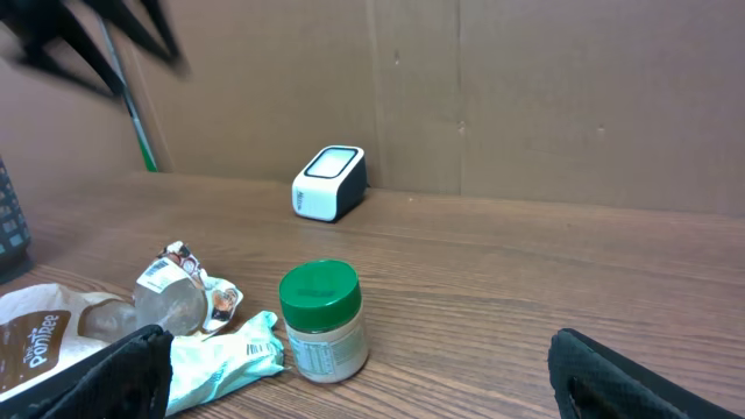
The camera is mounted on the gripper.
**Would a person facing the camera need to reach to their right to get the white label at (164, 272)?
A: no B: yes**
B

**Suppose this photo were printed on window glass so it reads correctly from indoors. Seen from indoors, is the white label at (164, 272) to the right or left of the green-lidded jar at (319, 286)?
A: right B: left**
B

